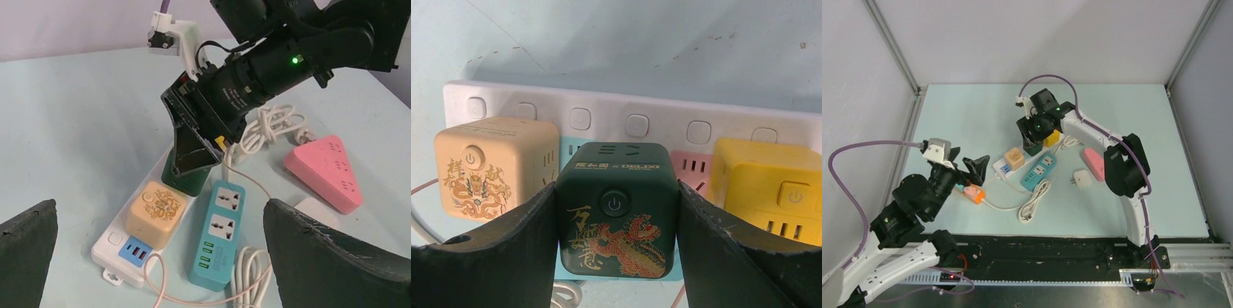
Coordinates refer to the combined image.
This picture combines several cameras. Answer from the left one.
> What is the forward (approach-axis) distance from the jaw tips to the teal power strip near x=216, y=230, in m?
0.159 m
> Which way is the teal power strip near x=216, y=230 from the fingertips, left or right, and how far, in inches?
right: 2.9 in
